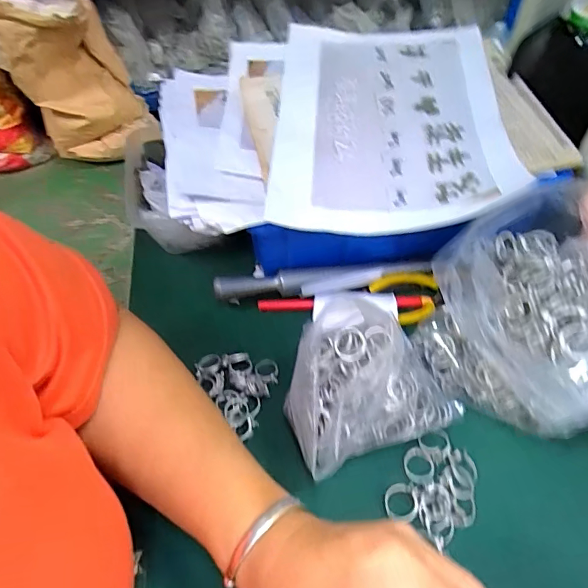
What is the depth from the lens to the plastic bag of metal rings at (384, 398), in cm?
32.9
